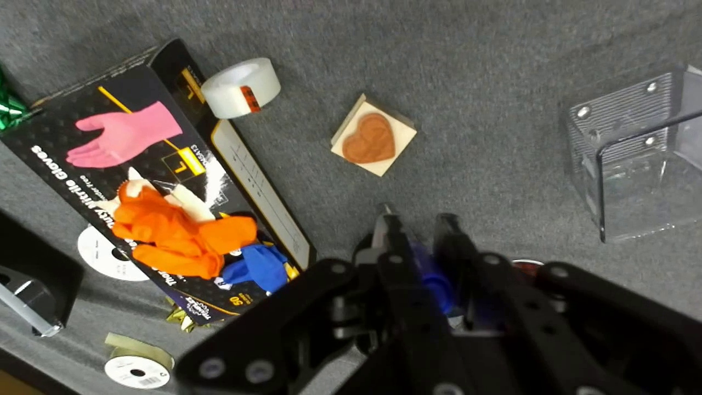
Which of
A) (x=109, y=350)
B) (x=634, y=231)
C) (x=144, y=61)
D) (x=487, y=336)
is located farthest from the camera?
(x=109, y=350)

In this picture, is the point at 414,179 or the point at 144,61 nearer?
the point at 144,61

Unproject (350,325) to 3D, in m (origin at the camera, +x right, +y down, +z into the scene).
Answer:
(0.000, 0.038, 0.122)

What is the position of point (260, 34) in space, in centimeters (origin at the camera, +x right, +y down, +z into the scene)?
(-6.7, -12.2, 29.8)

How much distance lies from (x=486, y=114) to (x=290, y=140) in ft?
0.556

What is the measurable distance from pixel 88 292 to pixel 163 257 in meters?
0.206

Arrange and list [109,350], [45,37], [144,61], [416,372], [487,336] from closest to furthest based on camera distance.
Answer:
[416,372]
[487,336]
[144,61]
[45,37]
[109,350]

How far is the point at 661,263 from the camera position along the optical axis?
0.453 m

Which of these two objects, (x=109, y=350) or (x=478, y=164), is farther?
(x=109, y=350)

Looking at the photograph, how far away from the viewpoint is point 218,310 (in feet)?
1.319

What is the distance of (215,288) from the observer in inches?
14.86

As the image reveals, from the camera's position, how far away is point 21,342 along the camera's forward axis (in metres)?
0.529

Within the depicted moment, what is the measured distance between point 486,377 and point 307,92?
0.280 m

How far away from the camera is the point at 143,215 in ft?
0.926

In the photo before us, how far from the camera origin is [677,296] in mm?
487

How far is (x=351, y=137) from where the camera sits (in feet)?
1.076

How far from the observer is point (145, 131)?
0.278 metres

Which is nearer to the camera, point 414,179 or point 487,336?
point 487,336

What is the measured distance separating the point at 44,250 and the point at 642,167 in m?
0.574

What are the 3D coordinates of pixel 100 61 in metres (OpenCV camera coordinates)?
(-0.192, -0.105, 0.308)

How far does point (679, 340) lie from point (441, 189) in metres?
0.300

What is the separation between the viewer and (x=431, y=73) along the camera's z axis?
31.7 centimetres
